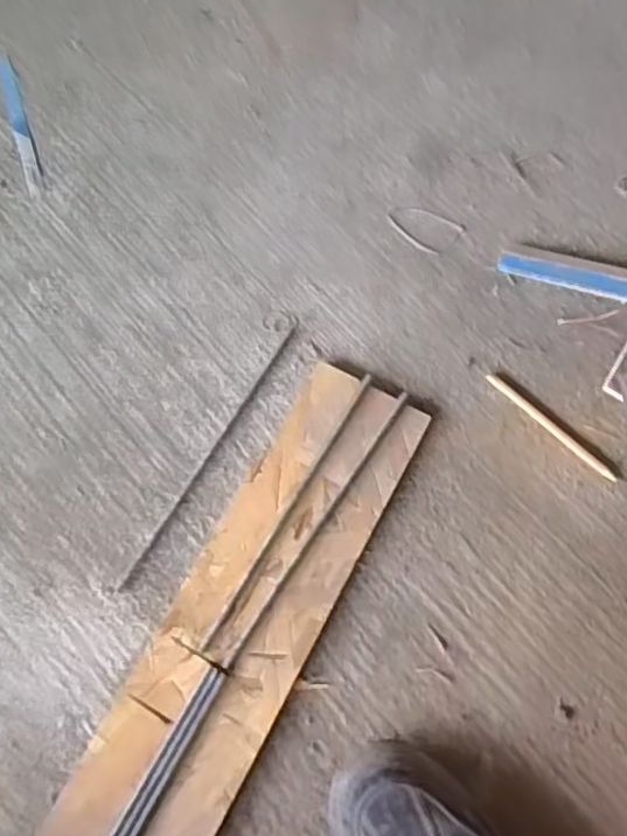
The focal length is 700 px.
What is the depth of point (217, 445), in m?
0.596
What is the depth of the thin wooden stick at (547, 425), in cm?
59.2
